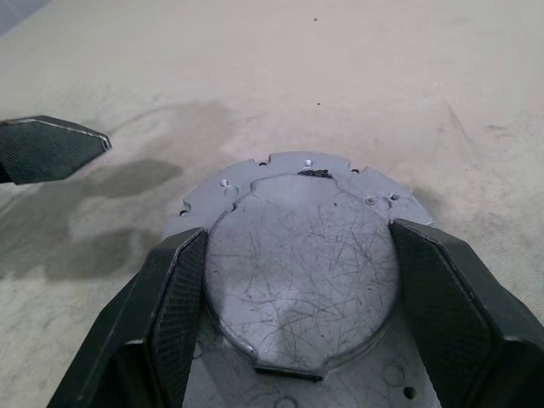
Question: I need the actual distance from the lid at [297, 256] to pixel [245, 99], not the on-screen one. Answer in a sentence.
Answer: They're about 14.5 centimetres apart.

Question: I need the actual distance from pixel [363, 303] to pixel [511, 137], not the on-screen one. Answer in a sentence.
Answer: They're about 11.1 centimetres apart.

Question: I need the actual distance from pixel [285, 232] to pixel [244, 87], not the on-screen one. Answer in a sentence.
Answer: They're about 15.0 centimetres apart.

